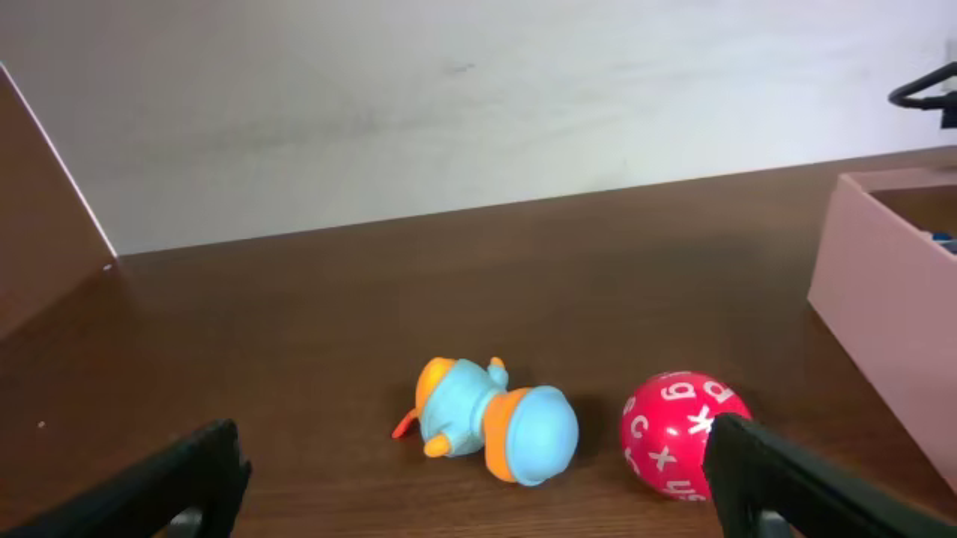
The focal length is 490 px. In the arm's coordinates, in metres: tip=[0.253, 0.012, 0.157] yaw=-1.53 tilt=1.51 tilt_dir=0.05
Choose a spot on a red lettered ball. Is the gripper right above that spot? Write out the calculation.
Red lettered ball: pixel (684, 434)
Spot straight below the gripper: below the image
Offset right in the image ≈ 0.081 m
Offset up in the image ≈ 0.093 m
Image right, in the arm's axes = (cos(yaw), sin(yaw)) = (cos(-1.53), sin(-1.53)) = (0.041, -0.999)
Image up, in the arm's axes = (-sin(yaw), cos(yaw)) = (0.999, 0.041)
Move = offset right * image right + offset up * image up = 0.081 * (0.041, -0.999) + 0.093 * (0.999, 0.041) = (0.096, -0.077) m
New position = tip + move = (0.253, 0.012) + (0.096, -0.077) = (0.349, -0.065) m
Length of the move = sqrt(0.096^2 + (-0.077)^2) = 0.123 m
Lined up (within 0.02 m)? 0.123 >= 0.02, so no
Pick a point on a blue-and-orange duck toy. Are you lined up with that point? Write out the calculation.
Blue-and-orange duck toy: pixel (494, 426)
Spot straight below the gripper: below the image
Offset right in the image ≈ -0.011 m
Offset up in the image ≈ 0.122 m
Image right, in the arm's axes = (cos(yaw), sin(yaw)) = (cos(-1.53), sin(-1.53)) = (0.041, -0.999)
Image up, in the arm's axes = (-sin(yaw), cos(yaw)) = (0.999, 0.041)
Move = offset right * image right + offset up * image up = -0.011 * (0.041, -0.999) + 0.122 * (0.999, 0.041) = (0.121, 0.016) m
New position = tip + move = (0.253, 0.012) + (0.121, 0.016) = (0.374, 0.028) m
Length of the move = sqrt(0.121^2 + 0.016^2) = 0.122 m
Lined up (within 0.02 m)? 0.122 >= 0.02, so no
